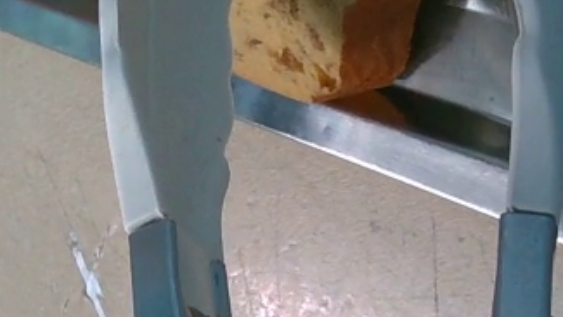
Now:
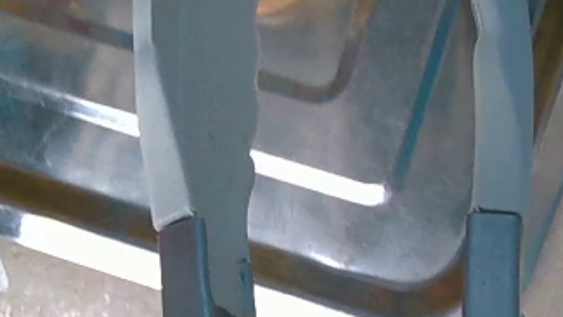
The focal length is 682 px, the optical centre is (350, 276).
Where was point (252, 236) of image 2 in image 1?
[422, 87]
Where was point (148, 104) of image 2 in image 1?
moved
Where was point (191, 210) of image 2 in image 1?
moved
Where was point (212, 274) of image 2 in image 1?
moved
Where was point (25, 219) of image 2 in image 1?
hidden
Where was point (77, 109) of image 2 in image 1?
out of view
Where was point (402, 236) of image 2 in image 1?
out of view
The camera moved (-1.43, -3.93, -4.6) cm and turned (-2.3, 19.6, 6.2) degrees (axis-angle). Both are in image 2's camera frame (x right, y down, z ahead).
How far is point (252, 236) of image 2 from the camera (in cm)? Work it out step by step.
Match in image 1: (422, 87)
Lens distortion: small
Without the rotation = (422, 87) rotated by (2.3, -19.6, -6.2) degrees = (162, 57)
Parallax in y = 57 - 236 = -179 px
Pixels from centre = 57 - 276 = -219 px
Depth = (focal length × move down - pixels from centre × move ahead) / parallax = (682 × (-3.93) - (-219) × (-4.6)) / (-179) = (-2680.26 - 1007.4) / (-179) = -3687.66 / (-179) = 20.6 cm
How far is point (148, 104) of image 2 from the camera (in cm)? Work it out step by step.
Match in image 1: it moved, so can't triangulate
Depth by eye ≈ 9.4 cm
